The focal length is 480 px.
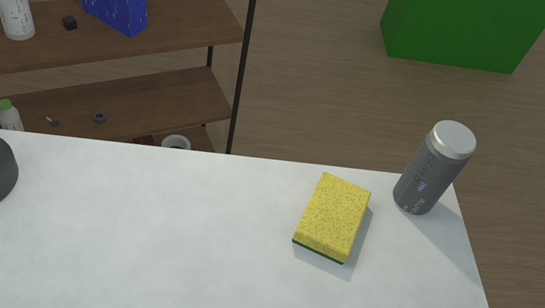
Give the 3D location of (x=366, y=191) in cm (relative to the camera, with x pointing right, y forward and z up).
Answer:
(13.0, 67.0, -5.2)

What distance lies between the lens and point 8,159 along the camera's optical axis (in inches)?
23.44

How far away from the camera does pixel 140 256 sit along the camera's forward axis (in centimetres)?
58.2

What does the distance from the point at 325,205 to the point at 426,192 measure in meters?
0.14

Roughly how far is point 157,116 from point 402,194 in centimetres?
97.2

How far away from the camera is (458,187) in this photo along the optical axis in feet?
6.37

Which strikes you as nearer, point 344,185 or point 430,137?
point 430,137

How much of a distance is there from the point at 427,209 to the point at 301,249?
0.639 feet

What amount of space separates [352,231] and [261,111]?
1430 mm

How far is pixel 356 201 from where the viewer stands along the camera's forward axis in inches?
25.80

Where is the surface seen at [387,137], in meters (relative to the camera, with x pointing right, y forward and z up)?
(0.489, 2.051, 0.070)

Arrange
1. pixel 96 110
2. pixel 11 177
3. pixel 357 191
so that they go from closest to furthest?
pixel 11 177 < pixel 357 191 < pixel 96 110

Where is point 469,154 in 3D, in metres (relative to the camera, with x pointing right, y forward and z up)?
(0.243, 0.596, -0.001)

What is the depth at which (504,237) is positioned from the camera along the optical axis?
71.51 inches

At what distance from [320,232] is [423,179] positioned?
0.15 m

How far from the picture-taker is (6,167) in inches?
23.15

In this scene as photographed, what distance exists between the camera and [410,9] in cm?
220.9

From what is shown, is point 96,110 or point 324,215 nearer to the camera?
point 324,215

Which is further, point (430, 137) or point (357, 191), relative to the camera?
point (357, 191)

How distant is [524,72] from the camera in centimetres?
253.9

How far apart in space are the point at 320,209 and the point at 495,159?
169.9 centimetres

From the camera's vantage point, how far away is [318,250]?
2.029 ft

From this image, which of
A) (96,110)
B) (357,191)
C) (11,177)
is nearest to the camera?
(11,177)
